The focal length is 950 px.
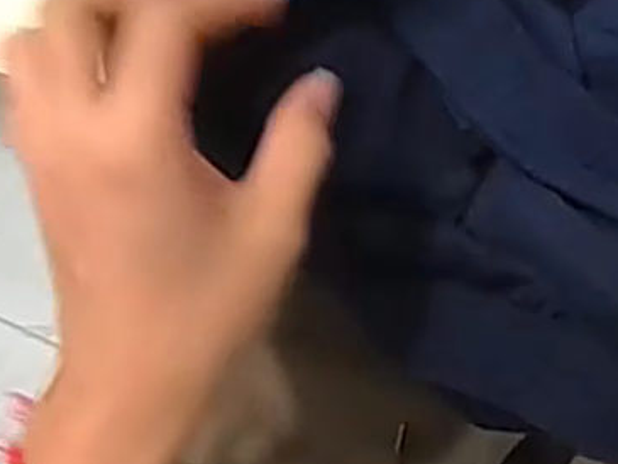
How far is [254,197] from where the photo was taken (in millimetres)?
339

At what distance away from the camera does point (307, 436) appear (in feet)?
1.671

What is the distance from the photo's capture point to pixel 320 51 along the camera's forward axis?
0.416 metres

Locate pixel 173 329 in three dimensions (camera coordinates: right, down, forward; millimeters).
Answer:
(-40, 30, 323)

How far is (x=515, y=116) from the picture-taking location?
16.68 inches

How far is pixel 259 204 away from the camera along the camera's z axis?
0.339m

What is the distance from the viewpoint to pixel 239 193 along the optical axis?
0.338 m

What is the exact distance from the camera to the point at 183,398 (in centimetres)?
33.0

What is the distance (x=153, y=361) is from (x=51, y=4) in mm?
122

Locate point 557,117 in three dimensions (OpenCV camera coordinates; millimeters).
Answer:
(114, -52, 423)

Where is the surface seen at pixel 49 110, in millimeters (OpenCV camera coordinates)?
(-80, -40, 332)

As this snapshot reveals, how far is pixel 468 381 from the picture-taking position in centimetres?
44.4

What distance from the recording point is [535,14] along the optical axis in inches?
16.68
